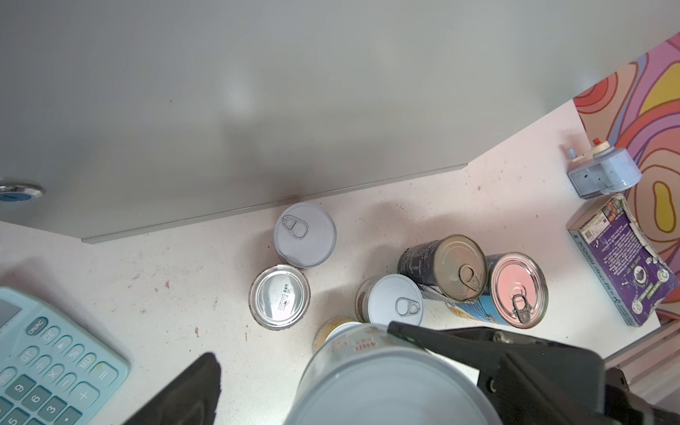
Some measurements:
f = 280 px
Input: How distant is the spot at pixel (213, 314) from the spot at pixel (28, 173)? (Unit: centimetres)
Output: 22.9
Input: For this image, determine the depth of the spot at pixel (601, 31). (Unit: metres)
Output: 0.178
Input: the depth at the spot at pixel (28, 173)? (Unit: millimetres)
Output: 184
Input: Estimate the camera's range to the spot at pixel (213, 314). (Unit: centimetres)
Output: 36.2
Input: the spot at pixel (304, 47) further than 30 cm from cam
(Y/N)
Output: N.
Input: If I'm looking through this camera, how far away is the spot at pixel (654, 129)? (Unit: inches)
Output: 20.1
